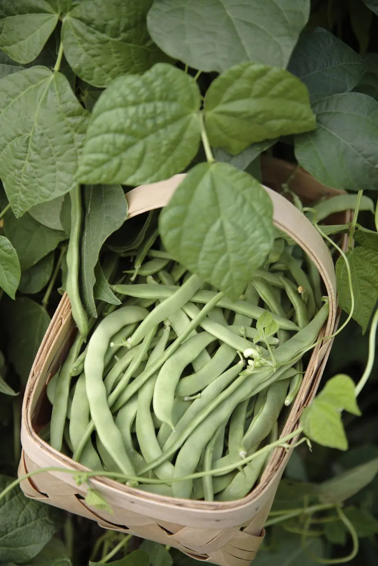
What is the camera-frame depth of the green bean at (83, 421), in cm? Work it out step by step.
Edge pixels: (83, 372), (101, 470)
Actual span parallel to the image plane ≈ 9.2 cm
Span in the image = √((101 - 83)² + (470 - 372)²) = 100 px
Focal length ≈ 1660 px
Depth = focal length × actual span / span in the image = 1660 × 9.2 / 100 = 152.7 cm
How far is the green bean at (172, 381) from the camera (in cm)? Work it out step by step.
Edge pixels: (202, 332), (160, 421)
Actual span parallel to the image plane ≈ 9.2 cm
Span in the image = √((202 - 160)² + (421 - 332)²) = 98 px
Depth = focal length × actual span / span in the image = 1660 × 9.2 / 98 = 155.8 cm
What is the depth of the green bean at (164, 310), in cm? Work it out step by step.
Edge pixels: (126, 345), (200, 279)
Actual span parallel to the image plane ≈ 9.3 cm
Span in the image = √((200 - 126)² + (345 - 279)²) = 99 px
Depth = focal length × actual span / span in the image = 1660 × 9.3 / 99 = 155.9 cm
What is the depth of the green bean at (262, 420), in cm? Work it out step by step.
Edge pixels: (286, 379), (247, 453)
Actual span parallel to the image plane ≈ 7.9 cm
Span in the image = √((286 - 247)² + (453 - 379)²) = 84 px
Depth = focal length × actual span / span in the image = 1660 × 7.9 / 84 = 156.1 cm
